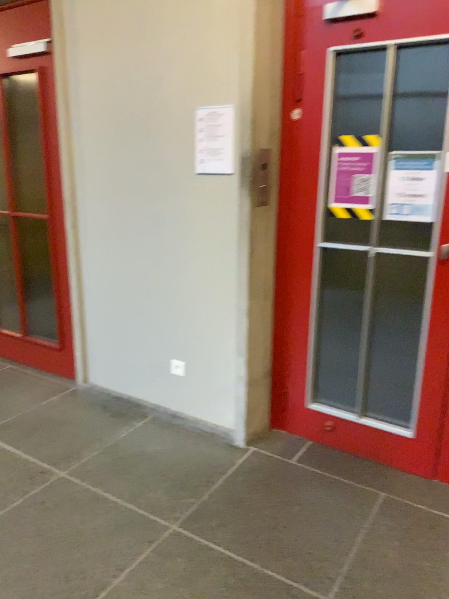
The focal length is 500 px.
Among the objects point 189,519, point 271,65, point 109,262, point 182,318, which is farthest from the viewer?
point 109,262

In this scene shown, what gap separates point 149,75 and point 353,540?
91.5 inches

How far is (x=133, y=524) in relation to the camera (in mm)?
2061

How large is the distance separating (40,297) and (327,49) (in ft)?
9.64

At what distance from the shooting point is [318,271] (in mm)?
2521

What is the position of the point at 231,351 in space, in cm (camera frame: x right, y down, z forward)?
(4, 30, 259)

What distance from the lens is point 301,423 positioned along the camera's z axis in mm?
2684

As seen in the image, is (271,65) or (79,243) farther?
(79,243)

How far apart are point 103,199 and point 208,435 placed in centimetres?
146

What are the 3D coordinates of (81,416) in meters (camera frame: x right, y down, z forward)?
(-0.83, 0.73, 2.93)

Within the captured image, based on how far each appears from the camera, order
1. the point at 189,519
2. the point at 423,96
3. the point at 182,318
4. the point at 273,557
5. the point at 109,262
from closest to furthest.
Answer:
the point at 273,557
the point at 189,519
the point at 182,318
the point at 109,262
the point at 423,96

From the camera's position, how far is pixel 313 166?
239 cm

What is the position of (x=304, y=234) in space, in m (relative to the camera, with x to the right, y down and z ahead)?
(0.40, -0.29, 2.48)

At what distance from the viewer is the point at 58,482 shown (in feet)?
7.62

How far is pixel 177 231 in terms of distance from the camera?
262cm

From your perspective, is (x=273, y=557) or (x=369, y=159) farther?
(x=369, y=159)

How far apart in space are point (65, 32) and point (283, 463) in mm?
2578

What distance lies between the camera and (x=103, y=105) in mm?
2721

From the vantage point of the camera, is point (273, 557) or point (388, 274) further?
point (388, 274)

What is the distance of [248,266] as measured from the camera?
97.0 inches

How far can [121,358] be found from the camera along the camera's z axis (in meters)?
3.05

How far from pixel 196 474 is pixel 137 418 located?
2.14 feet

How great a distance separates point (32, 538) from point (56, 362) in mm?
1634
